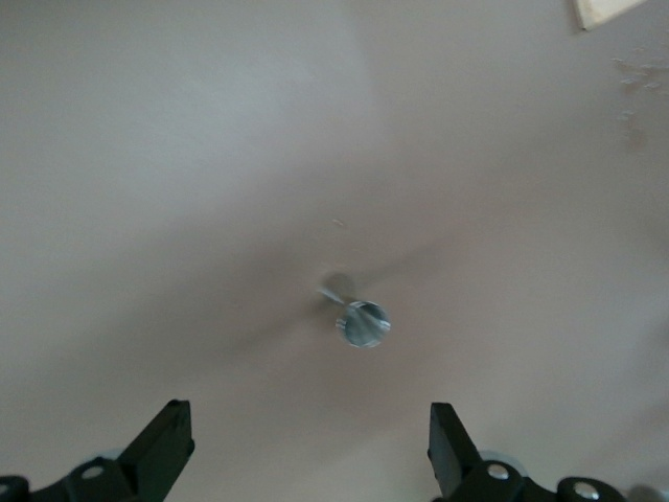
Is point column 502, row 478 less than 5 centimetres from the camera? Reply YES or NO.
NO.
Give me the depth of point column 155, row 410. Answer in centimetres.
Somewhere near 47.9 centimetres.
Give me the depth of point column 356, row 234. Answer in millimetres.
Roughly 491 millimetres from the viewpoint.
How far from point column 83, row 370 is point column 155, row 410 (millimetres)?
I'd say 92 millimetres.
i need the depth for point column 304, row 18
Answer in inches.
That's 16.5 inches.
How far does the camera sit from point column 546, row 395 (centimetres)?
63.1 centimetres from the camera.
